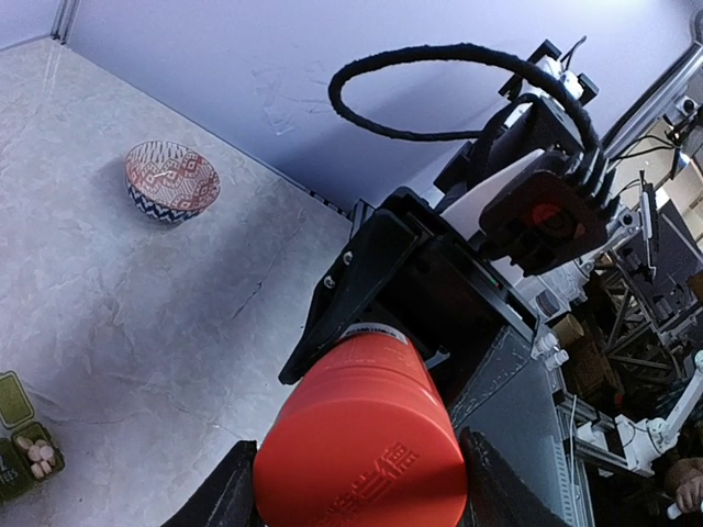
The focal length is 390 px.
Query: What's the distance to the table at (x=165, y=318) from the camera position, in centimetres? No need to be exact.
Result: 34 cm
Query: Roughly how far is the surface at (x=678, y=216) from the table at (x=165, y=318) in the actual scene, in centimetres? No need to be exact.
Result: 483 cm
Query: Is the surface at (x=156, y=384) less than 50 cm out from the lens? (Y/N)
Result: Y
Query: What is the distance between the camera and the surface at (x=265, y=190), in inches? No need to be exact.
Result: 23 in
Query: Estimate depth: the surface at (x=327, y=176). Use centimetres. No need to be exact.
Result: 71 cm
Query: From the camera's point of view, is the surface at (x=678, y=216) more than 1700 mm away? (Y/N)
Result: Y
